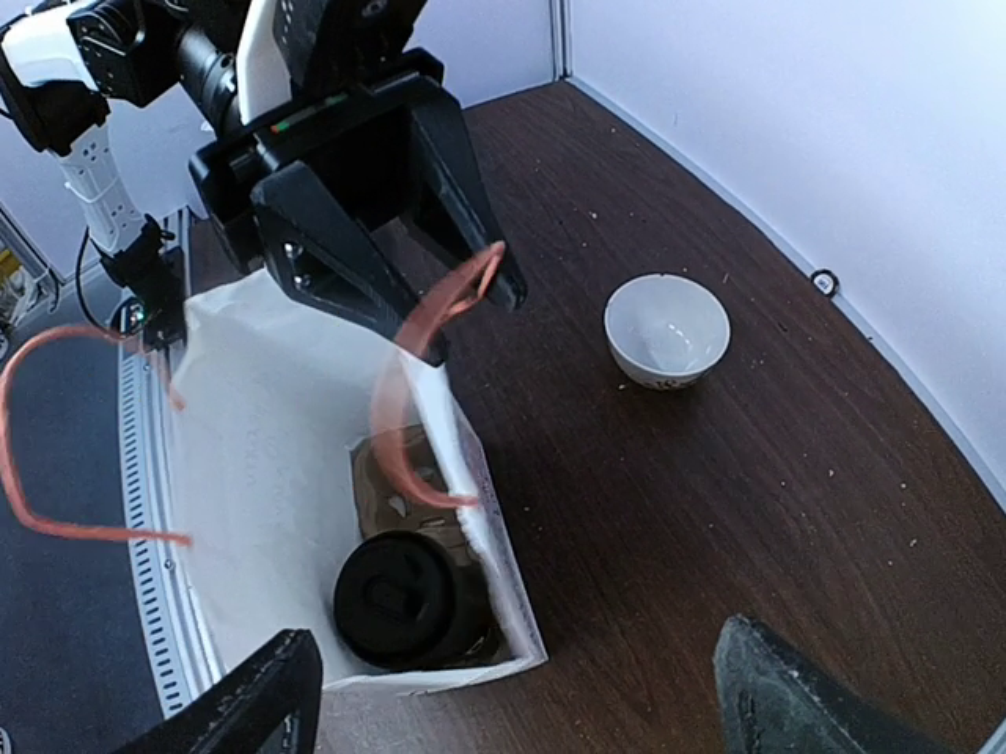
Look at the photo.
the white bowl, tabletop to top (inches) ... 2.5
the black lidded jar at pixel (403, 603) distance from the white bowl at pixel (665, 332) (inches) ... 14.2
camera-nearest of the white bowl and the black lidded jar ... black lidded jar
